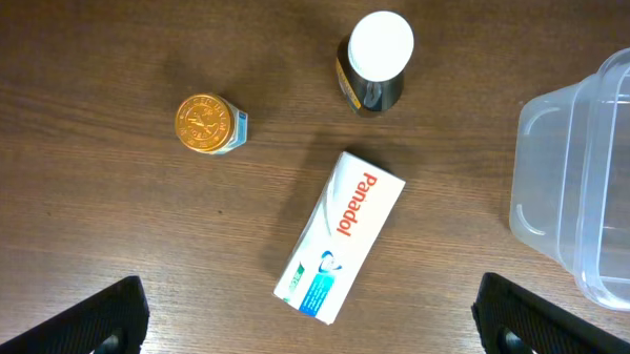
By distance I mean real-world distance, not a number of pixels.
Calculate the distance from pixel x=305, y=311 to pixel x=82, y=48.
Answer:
28.1 cm
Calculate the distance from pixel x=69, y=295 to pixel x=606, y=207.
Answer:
45.2 cm
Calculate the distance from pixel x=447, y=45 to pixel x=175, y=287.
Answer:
29.9 cm
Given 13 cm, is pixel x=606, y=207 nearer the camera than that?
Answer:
No
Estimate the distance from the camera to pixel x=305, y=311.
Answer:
25.3 cm
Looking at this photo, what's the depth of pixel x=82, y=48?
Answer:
28.2 cm
